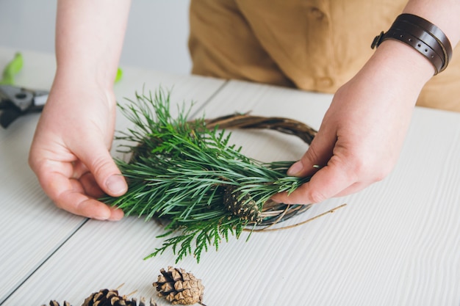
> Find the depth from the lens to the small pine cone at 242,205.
0.659 m.
